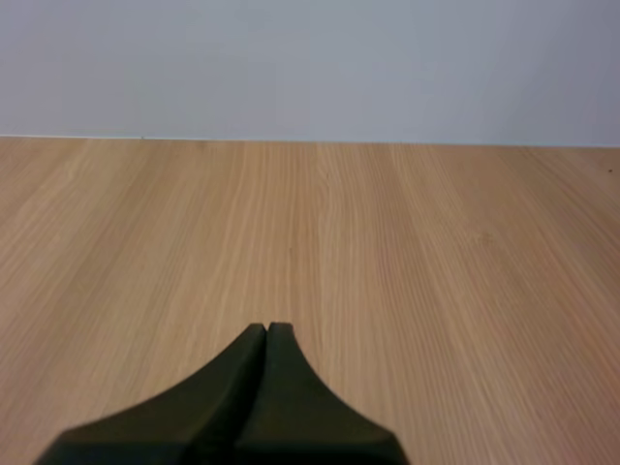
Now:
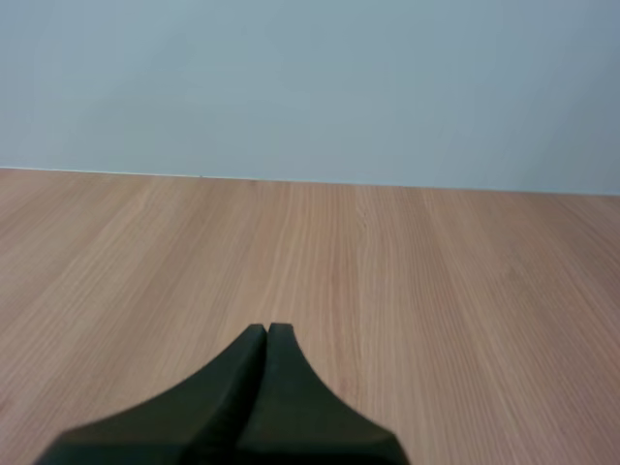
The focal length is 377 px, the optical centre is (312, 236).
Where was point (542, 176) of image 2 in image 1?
[517, 128]
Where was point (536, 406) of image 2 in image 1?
[511, 388]
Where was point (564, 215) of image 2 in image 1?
[539, 170]
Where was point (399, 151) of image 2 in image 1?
[364, 103]
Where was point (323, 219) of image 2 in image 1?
[280, 183]
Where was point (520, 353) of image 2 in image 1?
[495, 328]
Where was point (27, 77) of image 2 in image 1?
out of view
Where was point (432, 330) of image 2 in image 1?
[401, 308]
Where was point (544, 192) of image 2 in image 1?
[519, 145]
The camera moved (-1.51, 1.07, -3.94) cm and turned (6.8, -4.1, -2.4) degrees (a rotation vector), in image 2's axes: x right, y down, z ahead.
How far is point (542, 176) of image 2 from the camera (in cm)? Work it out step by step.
In image 1: (517, 128)
Lens distortion: small
Corrected for the turn = (517, 128) rotated by (-6.8, 4.1, 2.4) degrees = (551, 181)
Disparity in x = 551 - 542 = 9 px, too small to triangulate
Depth by eye ≈ 46.5 cm
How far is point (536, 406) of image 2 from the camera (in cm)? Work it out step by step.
In image 1: (511, 388)
Lens distortion: small
Corrected for the turn = (511, 388) rotated by (-6.8, 4.1, 2.4) degrees = (552, 461)
Disparity in y = 461 - 406 = 55 px
Pixels from centre = 461 - 236 = 225 px
Depth = (focal length · move down - pixels from centre · move ahead) / disparity = (377 · 1.07 - 225 · (-3.94)) / 55 = (403.39 - (-886.5)) / 55 = 1289.89 / 55 = 23.5 cm
